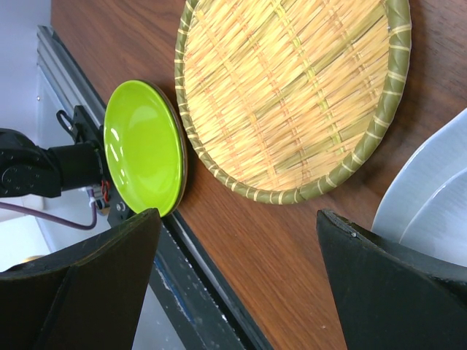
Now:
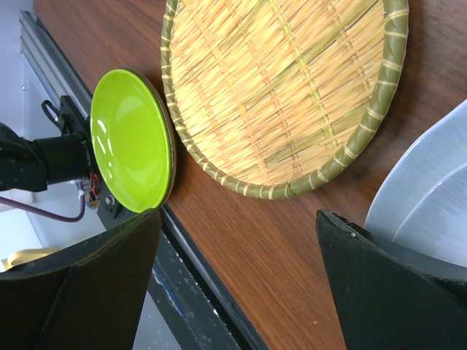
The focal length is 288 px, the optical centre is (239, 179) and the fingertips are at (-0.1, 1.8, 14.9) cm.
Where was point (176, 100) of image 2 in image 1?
[188, 110]
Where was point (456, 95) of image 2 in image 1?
[458, 104]
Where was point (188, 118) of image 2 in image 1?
[200, 126]
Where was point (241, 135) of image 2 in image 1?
[251, 142]
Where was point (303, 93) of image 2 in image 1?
[311, 102]
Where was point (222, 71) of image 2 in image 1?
[233, 81]
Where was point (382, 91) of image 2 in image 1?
[388, 100]
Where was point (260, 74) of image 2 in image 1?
[270, 85]
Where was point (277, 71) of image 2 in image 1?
[286, 81]
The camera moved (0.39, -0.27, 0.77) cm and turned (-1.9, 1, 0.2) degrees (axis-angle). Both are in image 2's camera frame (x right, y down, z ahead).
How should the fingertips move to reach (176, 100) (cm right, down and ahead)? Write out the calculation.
Same point in image 1: (188, 110)
Lens distortion: small
With the camera's turn undone = (188, 110) rotated by (1.9, -1, -0.2) degrees = (182, 100)
Disparity in x = 182 − 176 = 6 px, too small to triangulate
Estimated depth ≈ 23.7 cm
Right of the camera = (x − centre x) × depth / focal length = (176 − 239) × 23.7 / 288 = -5.2 cm
Down from the camera = (y − centre y) × depth / focal length = (100 − 179) × 23.7 / 288 = -6.5 cm
Offset = (right, down, depth) − fingertips = (-5.2, -6.5, 23.7) − (-0.1, 1.8, 14.9) = (-5.1, -8.3, 8.8) cm
Between the fingers? no
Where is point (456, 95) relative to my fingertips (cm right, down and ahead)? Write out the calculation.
Same point in image 1: (458, 104)
Lens distortion: small
With the camera's turn undone = (458, 104) rotated by (1.9, -1, -0.2) degrees = (452, 94)
Disparity in x = 452 − 456 = -4 px, too small to triangulate
Estimated depth ≈ 13.2 cm
Right of the camera ≈ 10.1 cm
Down from the camera ≈ -3.9 cm
Offset = (right, down, depth) − fingertips = (10.1, -3.9, 13.2) − (-0.1, 1.8, 14.9) = (10.2, -5.7, -1.7) cm
Between the fingers? no
